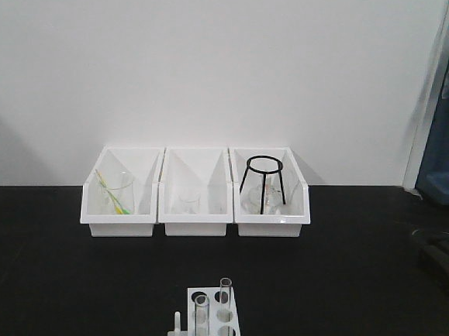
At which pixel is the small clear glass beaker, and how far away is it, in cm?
(190, 199), 93.2 cm
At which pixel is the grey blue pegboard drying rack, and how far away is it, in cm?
(433, 181), 94.1 cm
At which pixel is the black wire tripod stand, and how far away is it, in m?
(277, 171), 0.972 m
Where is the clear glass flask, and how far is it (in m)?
(272, 190), 0.877 m
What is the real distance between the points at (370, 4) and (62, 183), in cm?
86.3
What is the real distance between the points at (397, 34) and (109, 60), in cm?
65.4
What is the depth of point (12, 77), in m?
0.897
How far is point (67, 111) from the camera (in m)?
0.933
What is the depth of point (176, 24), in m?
0.846
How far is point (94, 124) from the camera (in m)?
0.940
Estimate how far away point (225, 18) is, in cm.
84.0
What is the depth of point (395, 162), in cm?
98.7
